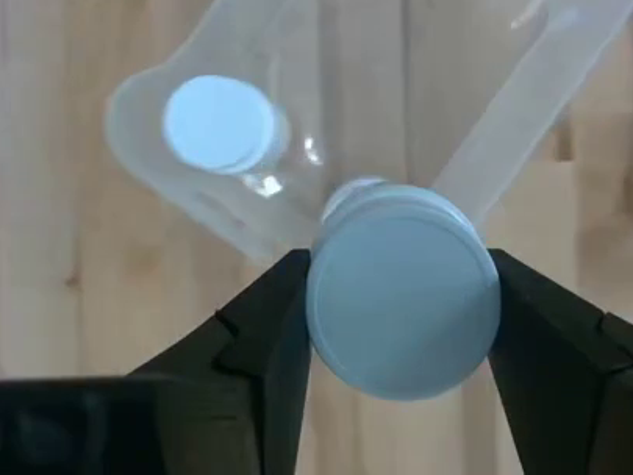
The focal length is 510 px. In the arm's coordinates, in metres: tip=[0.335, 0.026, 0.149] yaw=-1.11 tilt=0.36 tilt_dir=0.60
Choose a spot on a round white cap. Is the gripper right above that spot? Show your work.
Round white cap: pixel (224, 122)
Going straight down, the gripper lands at: (407, 281)
Error right in the image ≈ -0.066 m
Error up in the image ≈ 0.045 m
Image right, in the arm's axes = (cos(yaw), sin(yaw)) = (cos(-1.11), sin(-1.11)) = (0.445, -0.896)
Image up, in the arm's axes = (-sin(yaw), cos(yaw)) = (0.896, 0.445)
Move = error right × image right + error up × image up = -0.066 × (0.445, -0.896) + 0.045 × (0.896, 0.445) = (0.011, 0.079) m
Target = tip + move = (0.335, 0.026) + (0.011, 0.079) = (0.346, 0.105) m
Distance to move = √(0.011² + 0.079²) = 0.080 m
Lined up (within 0.02 m)? 0.080 ≥ 0.02, so no
